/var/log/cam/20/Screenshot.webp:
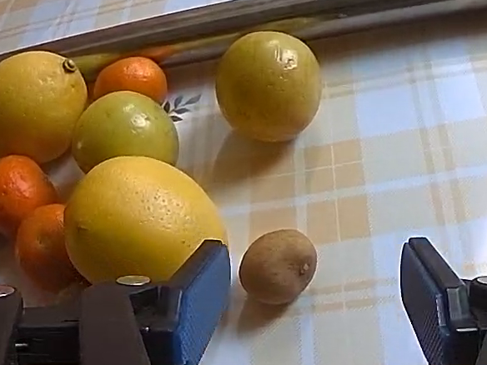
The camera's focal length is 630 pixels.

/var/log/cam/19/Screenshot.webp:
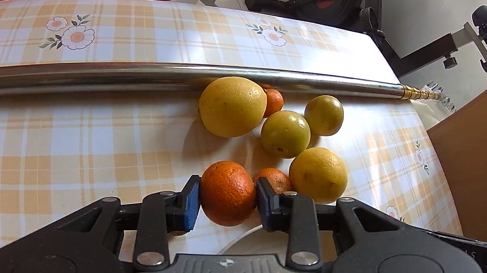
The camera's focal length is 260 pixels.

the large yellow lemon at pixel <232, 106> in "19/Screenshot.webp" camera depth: 214 mm
